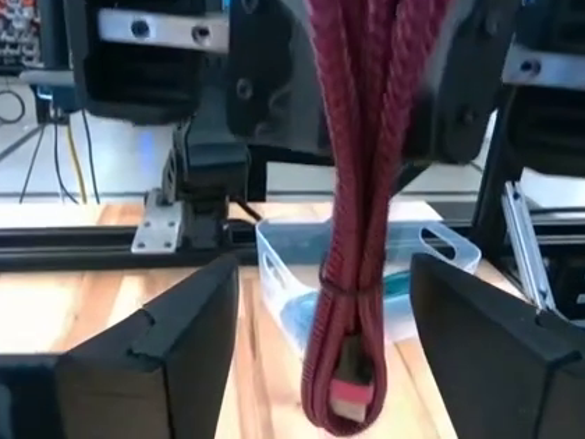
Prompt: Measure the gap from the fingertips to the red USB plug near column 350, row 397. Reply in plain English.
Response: Measured from the fingertips, the red USB plug near column 350, row 397 is 31 millimeters away.

